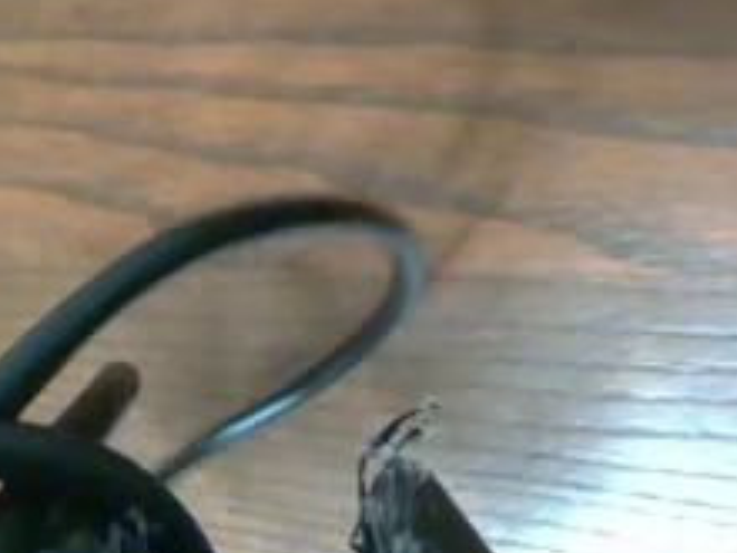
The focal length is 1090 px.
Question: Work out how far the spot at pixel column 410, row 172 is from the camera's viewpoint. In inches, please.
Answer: About 8.1 inches from the camera.

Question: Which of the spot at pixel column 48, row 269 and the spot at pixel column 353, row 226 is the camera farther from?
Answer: The spot at pixel column 48, row 269 is the more distant one.

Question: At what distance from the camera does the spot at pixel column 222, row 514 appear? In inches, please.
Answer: Close to 9.2 inches.

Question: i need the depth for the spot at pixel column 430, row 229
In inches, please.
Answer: About 8.0 inches.

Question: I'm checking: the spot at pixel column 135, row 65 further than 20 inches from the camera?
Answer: No

